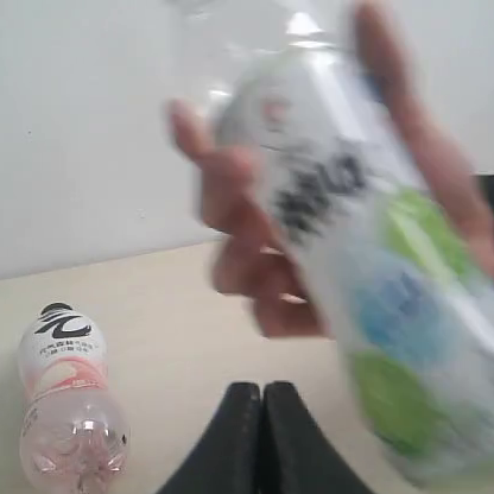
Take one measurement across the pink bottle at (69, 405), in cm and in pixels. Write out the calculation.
Physical size ≈ 5.5 cm
Edge pixels: (25, 407), (117, 404)
Apparent size = √((117 - 25)² + (407 - 404)²) = 92 px
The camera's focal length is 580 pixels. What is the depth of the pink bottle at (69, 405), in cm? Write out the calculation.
Distance = focal length × physical size / apparent size = 580 × 5.5 / 92 = 34.7 cm
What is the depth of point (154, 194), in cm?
66.5
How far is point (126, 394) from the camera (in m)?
0.466
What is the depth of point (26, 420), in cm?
35.4
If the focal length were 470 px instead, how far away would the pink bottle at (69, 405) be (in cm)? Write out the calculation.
Distance = focal length × physical size / apparent size = 470 × 5.5 / 92 = 28.1 cm
